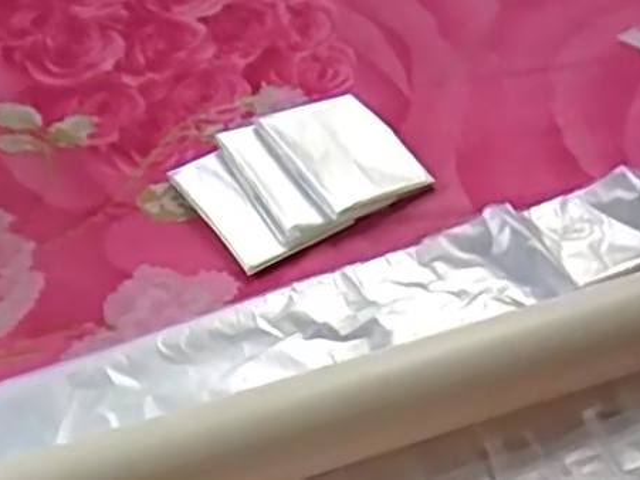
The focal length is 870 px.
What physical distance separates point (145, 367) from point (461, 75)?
25.9 centimetres

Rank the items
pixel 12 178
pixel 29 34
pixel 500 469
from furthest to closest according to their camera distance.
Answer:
pixel 29 34, pixel 12 178, pixel 500 469

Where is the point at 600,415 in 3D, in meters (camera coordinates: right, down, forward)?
(0.118, 0.074, 0.360)

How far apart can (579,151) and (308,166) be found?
0.487 ft

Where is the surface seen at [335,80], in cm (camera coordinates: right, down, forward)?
(0.9, -9.5, 51.5)

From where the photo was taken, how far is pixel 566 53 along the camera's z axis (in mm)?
525

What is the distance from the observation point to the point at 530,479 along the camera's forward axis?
34.5 cm

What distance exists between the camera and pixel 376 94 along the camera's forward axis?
0.505 meters

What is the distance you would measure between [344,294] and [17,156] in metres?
0.203

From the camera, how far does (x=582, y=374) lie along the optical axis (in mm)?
368

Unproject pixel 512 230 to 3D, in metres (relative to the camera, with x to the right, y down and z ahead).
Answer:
(0.093, -0.004, 0.417)

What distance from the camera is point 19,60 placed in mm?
534

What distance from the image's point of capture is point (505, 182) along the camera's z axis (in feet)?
1.497

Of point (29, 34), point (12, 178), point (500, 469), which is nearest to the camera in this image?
point (500, 469)

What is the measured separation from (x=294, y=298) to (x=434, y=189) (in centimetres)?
10.2

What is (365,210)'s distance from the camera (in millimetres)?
442

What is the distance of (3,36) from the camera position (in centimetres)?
54.8

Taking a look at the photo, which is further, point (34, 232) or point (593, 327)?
point (34, 232)

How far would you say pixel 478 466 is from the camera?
34.9cm

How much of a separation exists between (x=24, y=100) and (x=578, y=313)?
33.4 centimetres

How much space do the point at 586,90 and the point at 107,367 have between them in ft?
1.012

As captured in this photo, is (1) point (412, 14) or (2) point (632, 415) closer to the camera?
(2) point (632, 415)

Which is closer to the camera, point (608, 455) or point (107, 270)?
point (608, 455)
